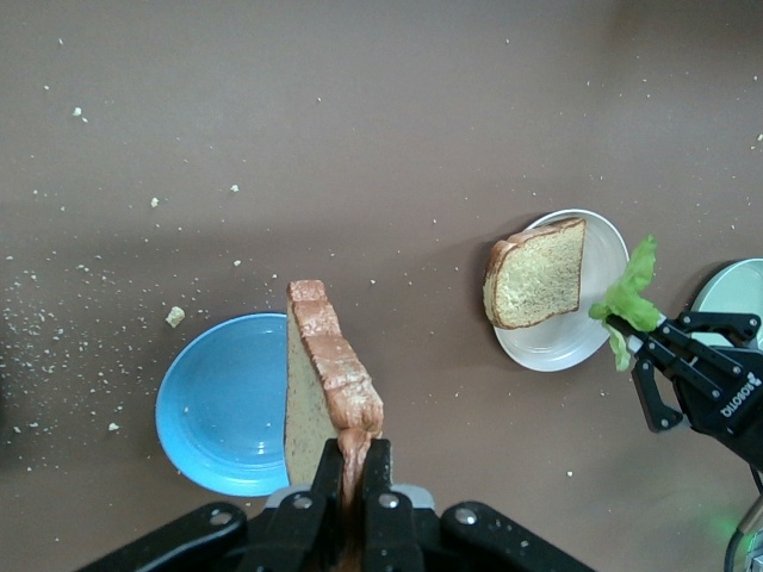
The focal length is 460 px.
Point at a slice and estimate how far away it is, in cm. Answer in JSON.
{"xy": [531, 286], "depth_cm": 50.4}
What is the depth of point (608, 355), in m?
0.622
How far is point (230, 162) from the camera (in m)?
0.410
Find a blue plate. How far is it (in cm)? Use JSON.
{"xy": [221, 402], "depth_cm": 45.6}
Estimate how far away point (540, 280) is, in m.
0.510
